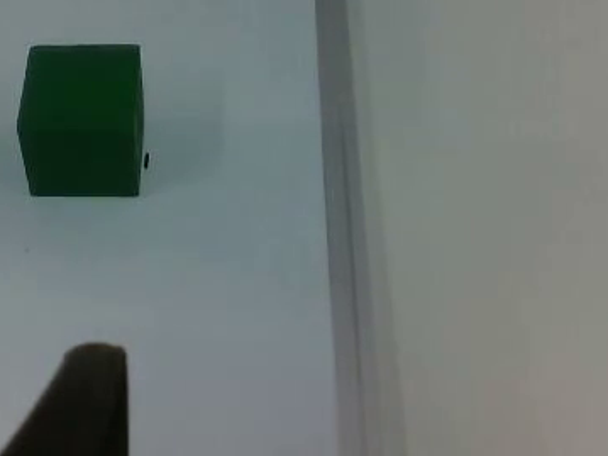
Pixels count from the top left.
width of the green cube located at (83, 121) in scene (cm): 5.2
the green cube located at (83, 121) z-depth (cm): 42.2
